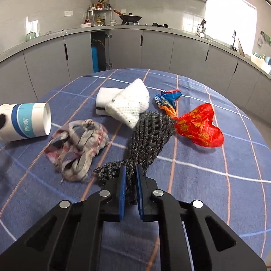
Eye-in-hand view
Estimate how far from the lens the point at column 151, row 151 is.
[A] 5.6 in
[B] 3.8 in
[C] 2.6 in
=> A
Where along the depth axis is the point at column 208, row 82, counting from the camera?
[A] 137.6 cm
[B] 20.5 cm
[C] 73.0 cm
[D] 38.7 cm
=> A
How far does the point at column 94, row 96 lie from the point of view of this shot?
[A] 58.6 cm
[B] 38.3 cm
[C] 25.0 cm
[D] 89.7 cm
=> C
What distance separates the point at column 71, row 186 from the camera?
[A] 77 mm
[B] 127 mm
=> B
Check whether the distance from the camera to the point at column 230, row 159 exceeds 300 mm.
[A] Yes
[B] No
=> B
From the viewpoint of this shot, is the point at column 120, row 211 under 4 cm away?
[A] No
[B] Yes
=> A
